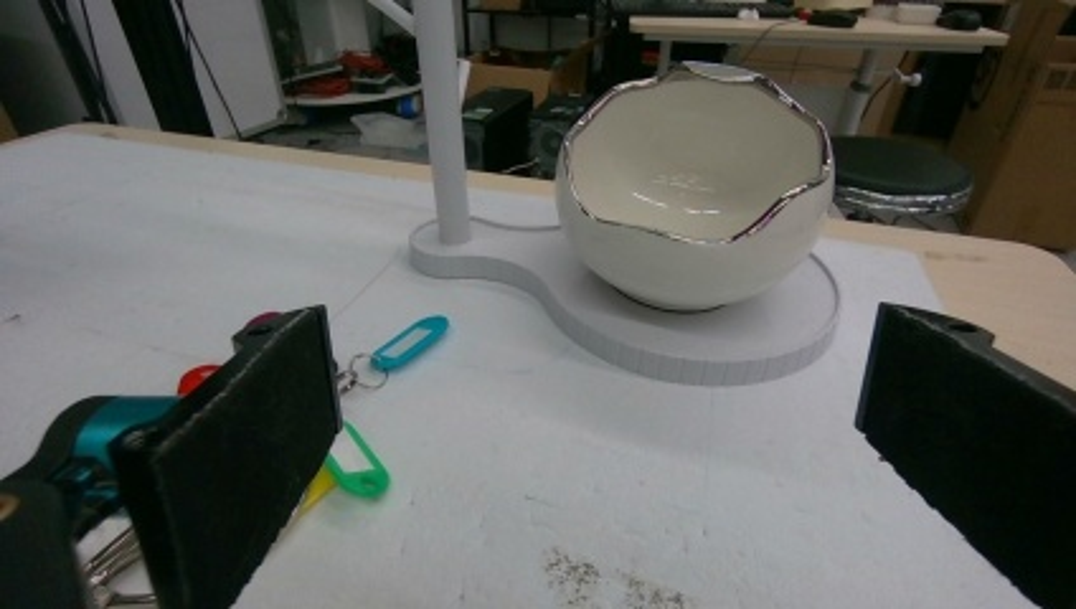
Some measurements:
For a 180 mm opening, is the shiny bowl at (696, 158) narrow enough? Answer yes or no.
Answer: yes
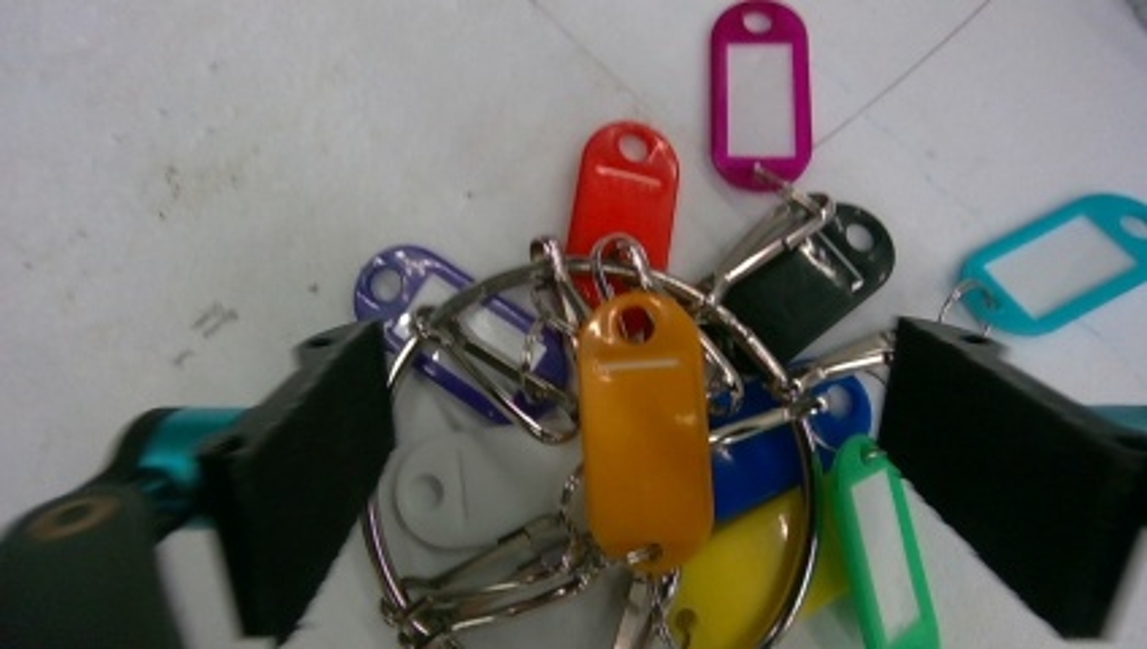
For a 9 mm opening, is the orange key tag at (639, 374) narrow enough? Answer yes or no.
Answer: no
